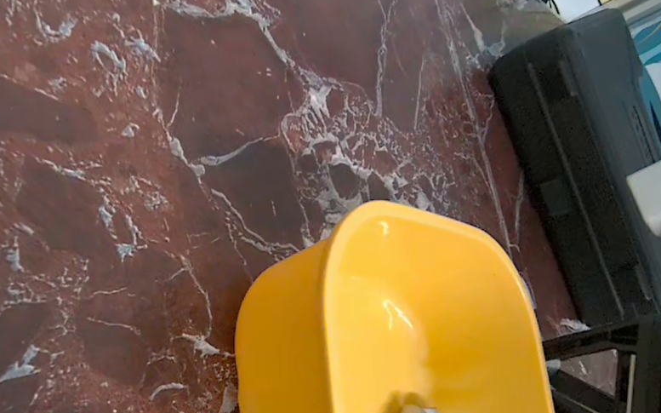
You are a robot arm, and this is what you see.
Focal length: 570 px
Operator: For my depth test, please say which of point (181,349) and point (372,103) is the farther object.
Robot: point (372,103)
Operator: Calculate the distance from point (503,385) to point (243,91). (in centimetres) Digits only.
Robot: 19.4
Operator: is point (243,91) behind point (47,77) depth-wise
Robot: yes
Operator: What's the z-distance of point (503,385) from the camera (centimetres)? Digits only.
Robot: 31.6
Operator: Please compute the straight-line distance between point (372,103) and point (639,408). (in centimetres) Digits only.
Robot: 21.0
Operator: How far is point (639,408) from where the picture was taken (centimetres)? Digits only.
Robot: 30.1
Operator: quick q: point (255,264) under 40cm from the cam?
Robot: yes
